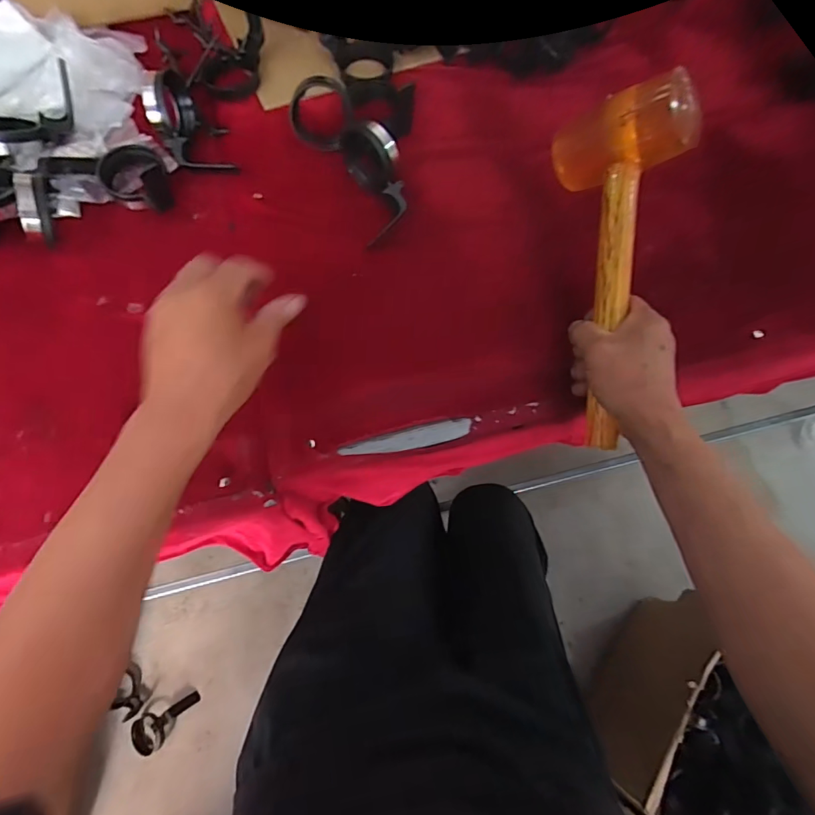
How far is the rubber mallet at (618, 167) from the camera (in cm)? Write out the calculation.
Edges: (686, 70), (587, 444)
Real size ≈ 36.3 cm
Size in the image = √((686 − 587)² + (444 − 70)²) = 387 px
Focal length ≈ 460 px
Distance from the camera = focal length × real size / size in the image = 460 × 36.3 / 387 = 43.1 cm
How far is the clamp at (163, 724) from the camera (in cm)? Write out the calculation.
Edges: (195, 689), (140, 755)
Real size ≈ 17.6 cm
Size in the image = √((195 − 140)² + (755 − 689)²) = 86 px
Distance from the camera = focal length × real size / size in the image = 460 × 17.6 / 86 = 94.1 cm
